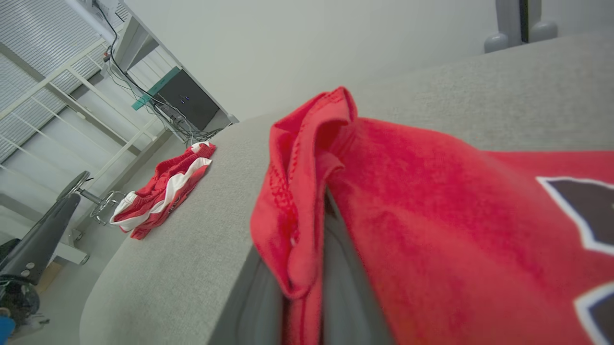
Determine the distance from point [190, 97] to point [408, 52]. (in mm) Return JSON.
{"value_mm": 1952}

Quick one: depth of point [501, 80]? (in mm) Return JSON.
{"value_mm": 190}

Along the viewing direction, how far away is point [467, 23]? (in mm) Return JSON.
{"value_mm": 423}

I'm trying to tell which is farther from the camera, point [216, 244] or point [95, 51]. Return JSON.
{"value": "point [95, 51]"}

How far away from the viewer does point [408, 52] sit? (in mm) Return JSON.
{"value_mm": 514}

